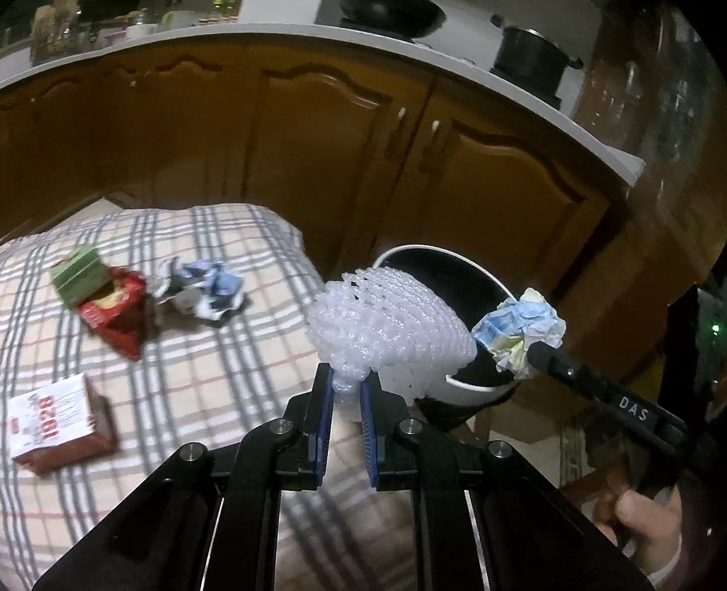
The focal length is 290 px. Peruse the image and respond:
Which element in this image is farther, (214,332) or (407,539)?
(214,332)

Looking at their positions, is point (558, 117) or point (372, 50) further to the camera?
point (372, 50)

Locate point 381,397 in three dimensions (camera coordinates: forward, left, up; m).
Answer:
(0.095, -0.006, -0.034)

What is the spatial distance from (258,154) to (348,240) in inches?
12.88

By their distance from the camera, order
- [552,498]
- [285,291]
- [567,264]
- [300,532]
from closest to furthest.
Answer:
1. [552,498]
2. [300,532]
3. [285,291]
4. [567,264]

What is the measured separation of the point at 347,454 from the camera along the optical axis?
182 mm

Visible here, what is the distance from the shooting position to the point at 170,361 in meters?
0.185

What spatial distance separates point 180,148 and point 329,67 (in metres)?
0.545

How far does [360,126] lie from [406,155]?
0.116 m

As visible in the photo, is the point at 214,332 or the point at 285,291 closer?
the point at 214,332

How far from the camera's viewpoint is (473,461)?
6.6cm

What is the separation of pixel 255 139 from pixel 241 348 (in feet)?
2.060

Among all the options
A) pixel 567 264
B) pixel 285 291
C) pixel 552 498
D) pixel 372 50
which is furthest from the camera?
pixel 567 264

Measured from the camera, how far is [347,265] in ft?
2.566

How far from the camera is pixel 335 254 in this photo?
772 mm

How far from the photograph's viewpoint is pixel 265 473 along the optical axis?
2.31 inches

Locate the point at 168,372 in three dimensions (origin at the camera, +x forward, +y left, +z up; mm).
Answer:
(178, 143, -57)

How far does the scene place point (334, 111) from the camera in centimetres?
54.4

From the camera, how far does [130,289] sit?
0.166 m

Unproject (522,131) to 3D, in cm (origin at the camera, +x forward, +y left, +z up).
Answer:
(45.3, -32.0, 32.1)

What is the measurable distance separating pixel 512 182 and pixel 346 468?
590 mm

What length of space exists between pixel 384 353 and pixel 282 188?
2.252ft

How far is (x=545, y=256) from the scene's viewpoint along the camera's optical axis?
23.01 inches
